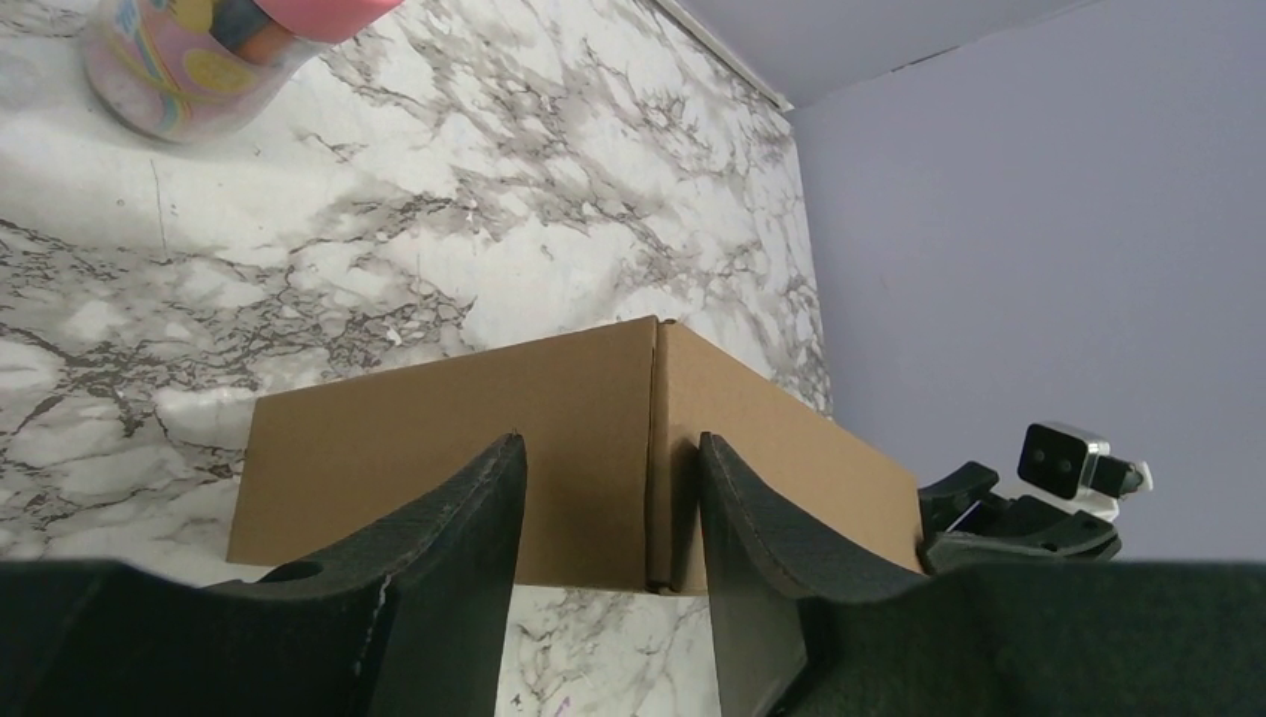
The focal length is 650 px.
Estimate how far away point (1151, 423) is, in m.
0.674
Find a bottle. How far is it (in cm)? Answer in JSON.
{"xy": [191, 60], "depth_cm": 18.9}
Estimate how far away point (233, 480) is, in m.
0.234
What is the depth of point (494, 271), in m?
0.360
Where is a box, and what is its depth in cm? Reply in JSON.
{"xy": [612, 392], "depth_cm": 14.7}
